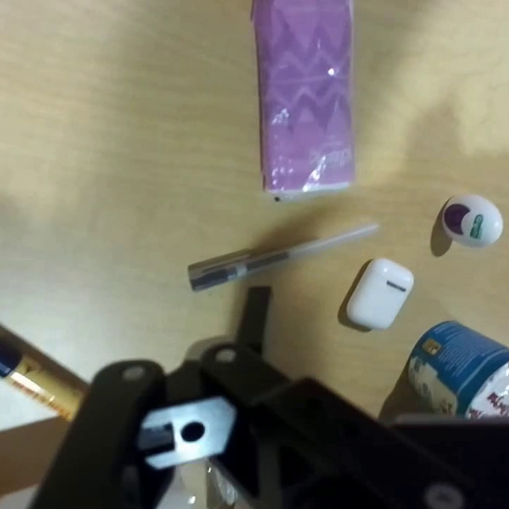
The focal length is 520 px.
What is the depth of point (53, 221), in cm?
27.2
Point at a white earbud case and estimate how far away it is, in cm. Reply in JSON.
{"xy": [380, 293], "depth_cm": 37.8}
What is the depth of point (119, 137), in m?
0.273
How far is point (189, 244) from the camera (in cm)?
31.3
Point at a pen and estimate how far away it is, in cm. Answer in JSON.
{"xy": [281, 259], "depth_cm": 34.0}
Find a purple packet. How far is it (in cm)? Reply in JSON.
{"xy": [307, 100], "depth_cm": 29.4}
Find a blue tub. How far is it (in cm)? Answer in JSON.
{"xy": [464, 367], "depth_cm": 39.0}
